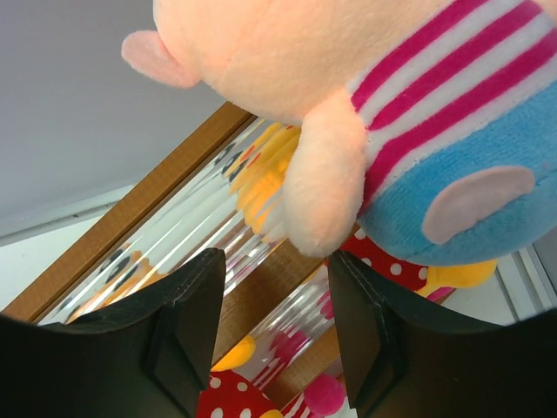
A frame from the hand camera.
Q1. If this photo were flipped top-to-bottom, on which side of centre would the striped shirt @ (x=482, y=57) be: right or left?
A1. Right.

Q2. Which half of a non-mirrored copy of this photo contains the peach-faced stuffed toy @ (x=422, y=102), left or right?
A2. Right.

Q3. Between saying the peach-faced stuffed toy is on the photo's right and saying it is on the photo's left, which is accurate, the first or the second?
A3. The first.

